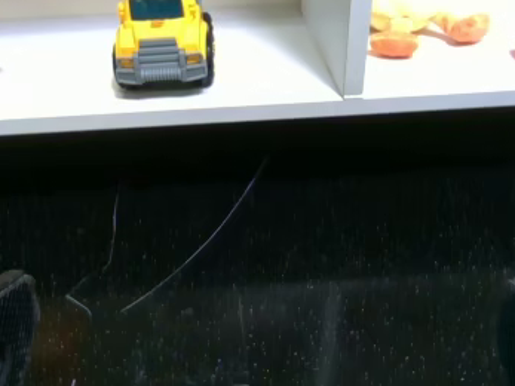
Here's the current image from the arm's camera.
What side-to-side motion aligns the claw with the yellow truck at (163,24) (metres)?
left 0.058 m
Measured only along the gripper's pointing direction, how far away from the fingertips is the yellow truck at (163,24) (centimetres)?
approximately 22.1 cm
